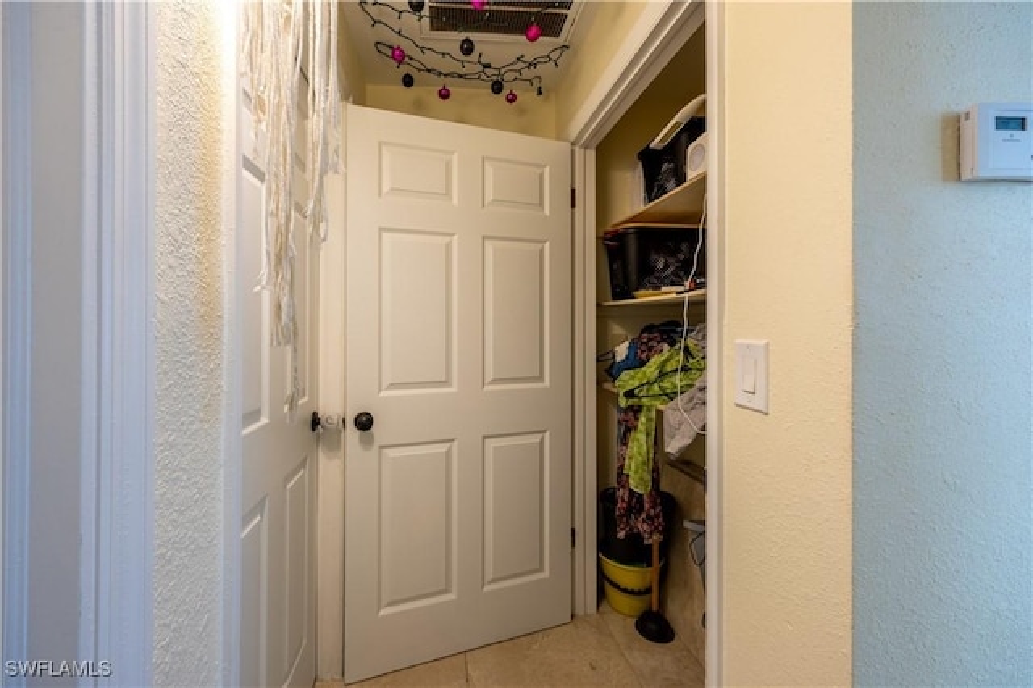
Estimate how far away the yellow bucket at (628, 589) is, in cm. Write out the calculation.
Edge pixels: (599, 554), (648, 608)
Physical size ≈ 29.3 cm
Size in pixels = √((648 − 599)² + (608 − 554)²) = 73 px
Focal length ≈ 420 px
Distance = focal length × physical size ÷ size in pixels = 420 × 29.3 ÷ 73 = 168.6 cm
